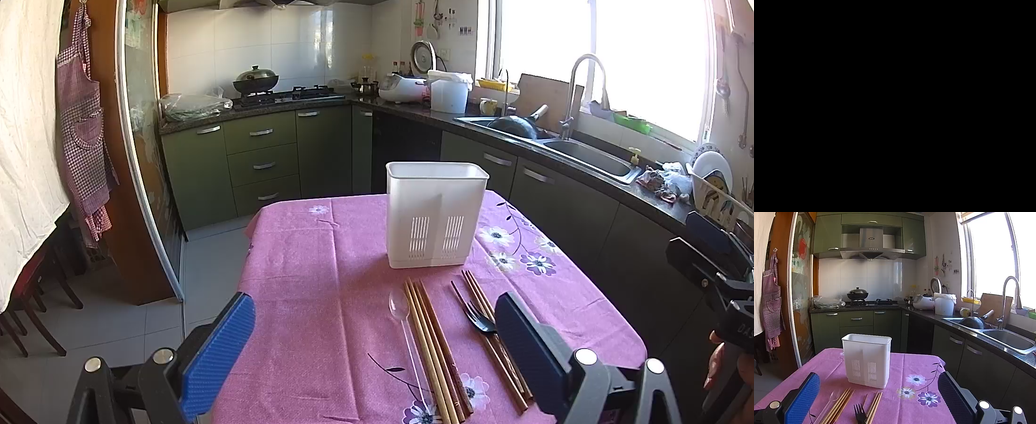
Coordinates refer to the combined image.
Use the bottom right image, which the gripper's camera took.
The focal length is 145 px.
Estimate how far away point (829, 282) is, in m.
2.238
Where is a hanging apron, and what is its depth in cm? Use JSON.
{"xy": [772, 311], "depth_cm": 115.9}
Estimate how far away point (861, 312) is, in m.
1.937
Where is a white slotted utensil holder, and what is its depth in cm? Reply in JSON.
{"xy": [867, 364], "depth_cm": 42.5}
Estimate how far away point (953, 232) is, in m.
1.320
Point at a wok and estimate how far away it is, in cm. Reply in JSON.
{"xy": [857, 294], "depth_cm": 201.7}
